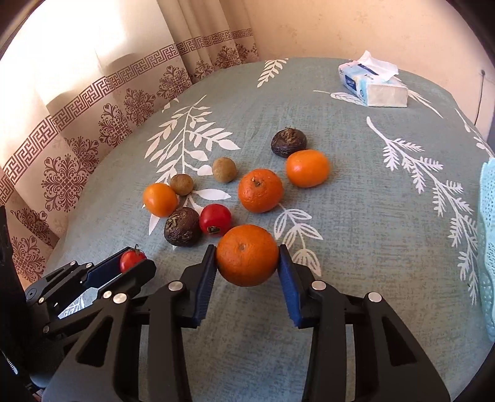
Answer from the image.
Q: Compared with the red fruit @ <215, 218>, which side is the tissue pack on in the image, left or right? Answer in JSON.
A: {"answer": "right"}
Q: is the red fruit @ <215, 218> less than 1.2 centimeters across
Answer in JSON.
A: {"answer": false}
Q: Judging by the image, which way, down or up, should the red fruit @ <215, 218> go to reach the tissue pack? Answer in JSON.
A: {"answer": "up"}
